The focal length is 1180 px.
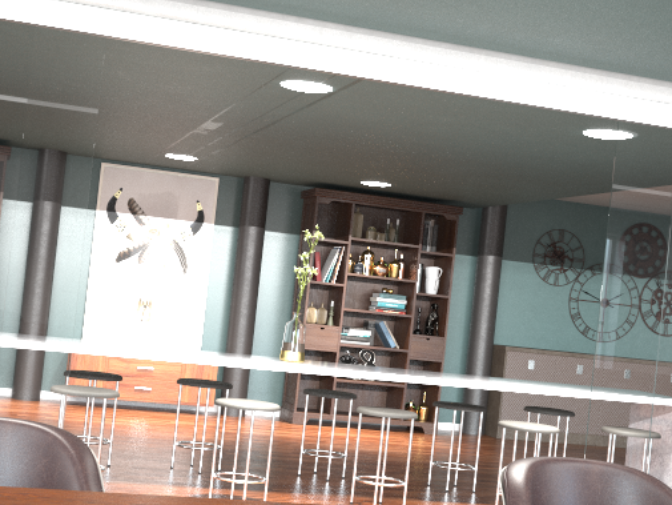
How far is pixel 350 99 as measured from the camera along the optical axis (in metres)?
5.77

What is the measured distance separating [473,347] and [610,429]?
5.93 metres

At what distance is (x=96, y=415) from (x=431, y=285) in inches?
124

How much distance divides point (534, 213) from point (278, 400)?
9.71 ft

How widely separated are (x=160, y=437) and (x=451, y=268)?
3.31 m

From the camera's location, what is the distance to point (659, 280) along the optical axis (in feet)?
15.6

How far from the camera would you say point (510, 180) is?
8386 millimetres

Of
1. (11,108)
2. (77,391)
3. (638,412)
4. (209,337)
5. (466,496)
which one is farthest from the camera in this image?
(209,337)

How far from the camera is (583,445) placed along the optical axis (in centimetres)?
1062

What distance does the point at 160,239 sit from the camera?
32.8 ft

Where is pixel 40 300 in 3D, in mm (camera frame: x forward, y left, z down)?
(4066, 1020, 166)

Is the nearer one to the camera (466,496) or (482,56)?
(482,56)

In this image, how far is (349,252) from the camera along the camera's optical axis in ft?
32.7

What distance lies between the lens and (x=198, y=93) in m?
6.09

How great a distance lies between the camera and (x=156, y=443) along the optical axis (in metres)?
7.74

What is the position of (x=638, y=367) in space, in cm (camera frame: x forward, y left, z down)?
(473, -121, 46)

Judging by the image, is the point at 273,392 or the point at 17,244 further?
the point at 273,392

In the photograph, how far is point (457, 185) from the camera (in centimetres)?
908

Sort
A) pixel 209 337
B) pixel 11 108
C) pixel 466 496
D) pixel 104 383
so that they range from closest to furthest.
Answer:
1. pixel 11 108
2. pixel 466 496
3. pixel 104 383
4. pixel 209 337

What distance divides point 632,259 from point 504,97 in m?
0.84

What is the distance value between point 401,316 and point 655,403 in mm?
5407

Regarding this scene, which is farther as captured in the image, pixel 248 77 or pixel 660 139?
pixel 248 77

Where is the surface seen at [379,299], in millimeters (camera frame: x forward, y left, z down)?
(10149, -378, 402)
